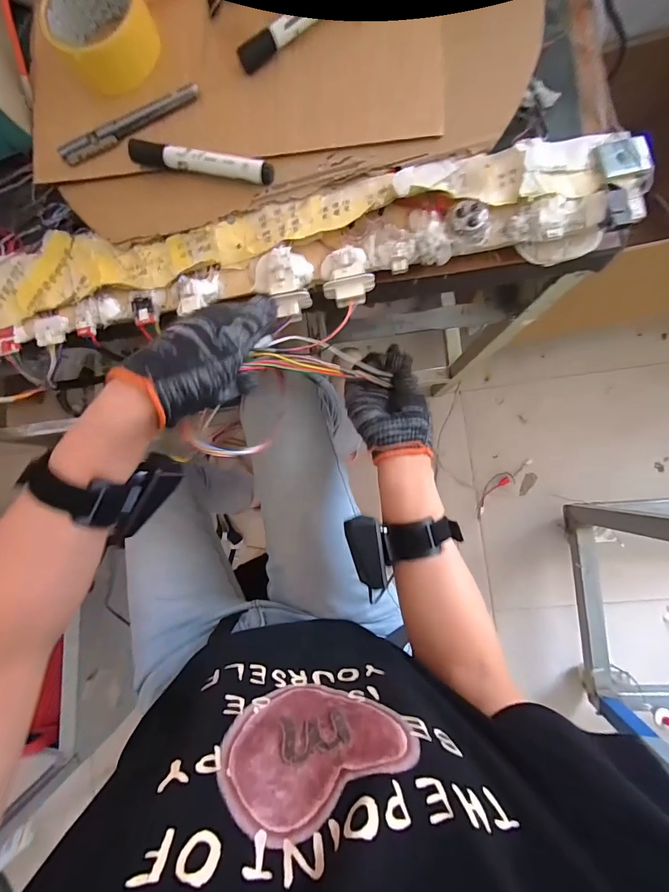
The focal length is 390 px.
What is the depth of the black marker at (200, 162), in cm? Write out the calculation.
Opposite edges: (128, 151), (274, 175)
True size across the view ~ 13.2 cm
Size in the image = sqrt((274 - 128)**2 + (175 - 151)**2) = 148 px
Depth = focal length * true size / size in the image = 390 * 13.2 / 148 = 34.8 cm
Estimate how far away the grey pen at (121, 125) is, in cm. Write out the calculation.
Opposite edges: (61, 159), (199, 90)
True size across the view ~ 14.2 cm
Size in the image = sqrt((199 - 61)**2 + (159 - 90)**2) = 154 px
Depth = focal length * true size / size in the image = 390 * 14.2 / 154 = 36.0 cm
